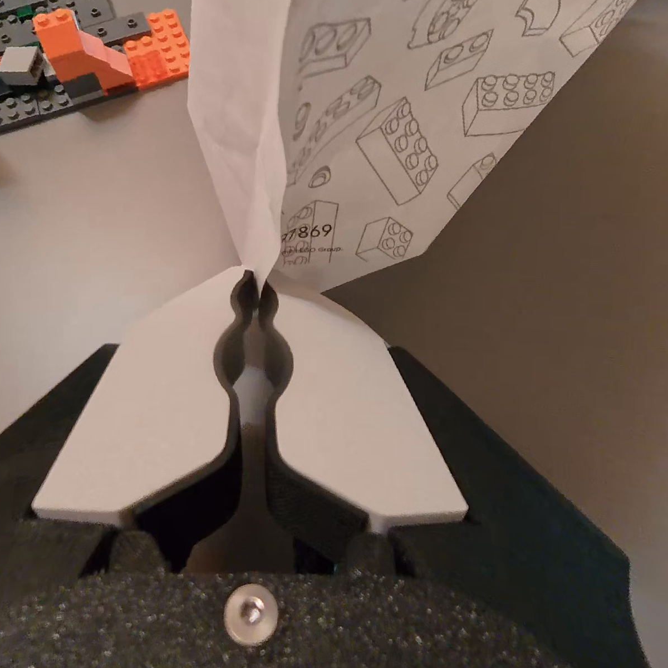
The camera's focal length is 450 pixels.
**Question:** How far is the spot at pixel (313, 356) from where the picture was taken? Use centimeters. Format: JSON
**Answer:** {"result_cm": 9.3}

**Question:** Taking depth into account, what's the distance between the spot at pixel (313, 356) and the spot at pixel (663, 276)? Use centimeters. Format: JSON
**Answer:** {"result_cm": 16.0}

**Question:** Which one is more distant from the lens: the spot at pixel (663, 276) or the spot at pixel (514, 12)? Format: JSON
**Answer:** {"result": "spot at pixel (663, 276)"}

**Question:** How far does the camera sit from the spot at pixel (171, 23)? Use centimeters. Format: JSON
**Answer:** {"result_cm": 21.3}

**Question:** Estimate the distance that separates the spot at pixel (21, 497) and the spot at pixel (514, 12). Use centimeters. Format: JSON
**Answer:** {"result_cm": 12.2}

